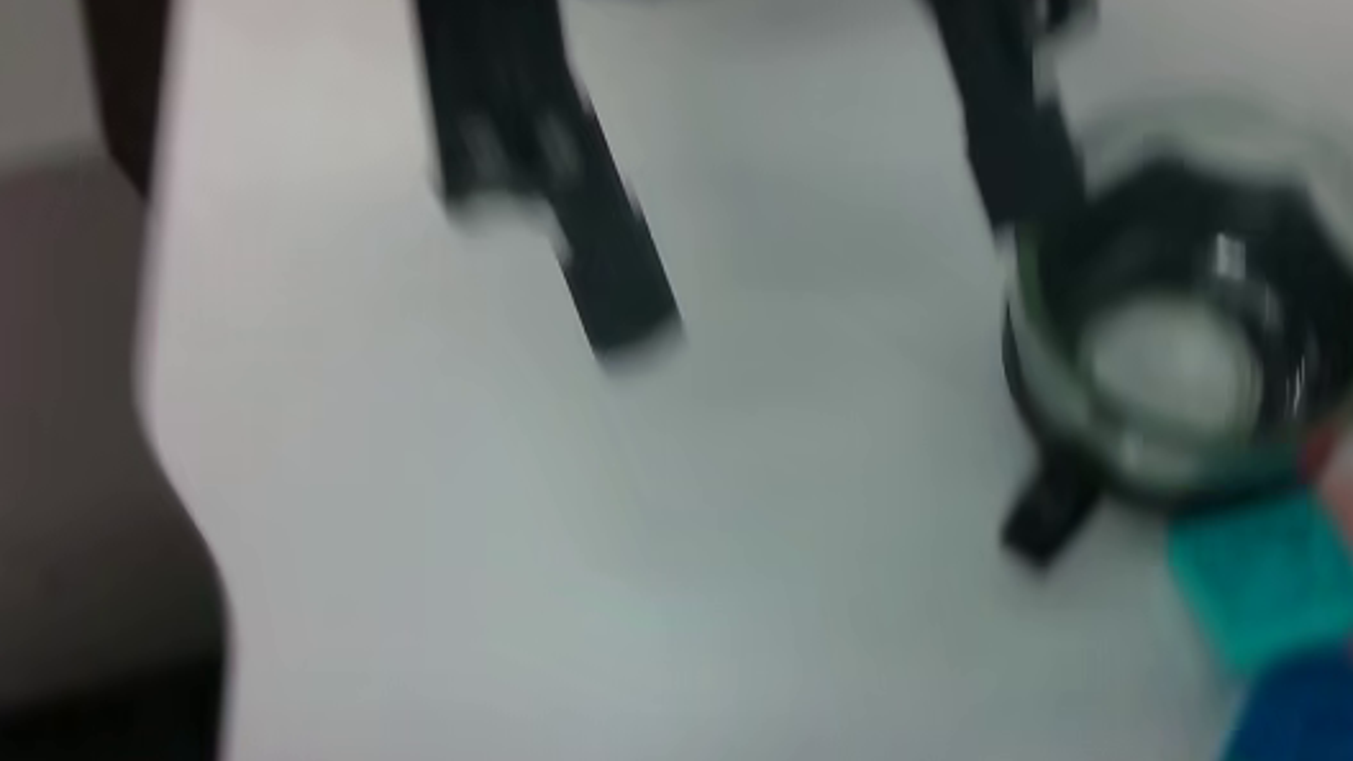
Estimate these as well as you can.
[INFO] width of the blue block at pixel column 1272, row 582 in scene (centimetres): 3
